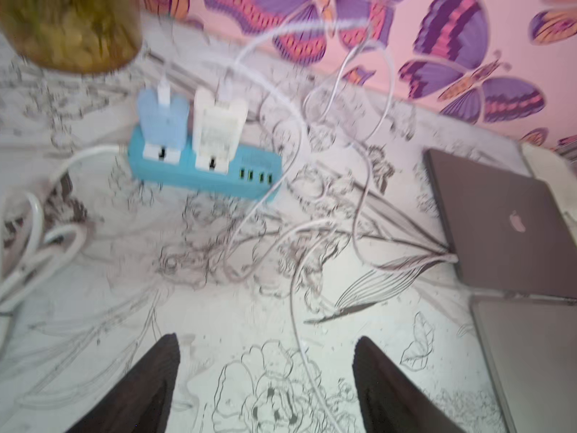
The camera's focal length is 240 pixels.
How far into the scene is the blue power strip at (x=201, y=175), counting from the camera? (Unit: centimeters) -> 23.9 cm
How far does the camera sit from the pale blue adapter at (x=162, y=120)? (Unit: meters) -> 0.206 m
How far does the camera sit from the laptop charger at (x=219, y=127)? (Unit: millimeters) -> 217 mm
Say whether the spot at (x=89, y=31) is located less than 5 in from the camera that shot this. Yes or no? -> No
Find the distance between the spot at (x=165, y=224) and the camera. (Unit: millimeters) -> 238 mm
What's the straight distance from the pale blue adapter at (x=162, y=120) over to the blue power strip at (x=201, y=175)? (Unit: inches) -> 2.3 in
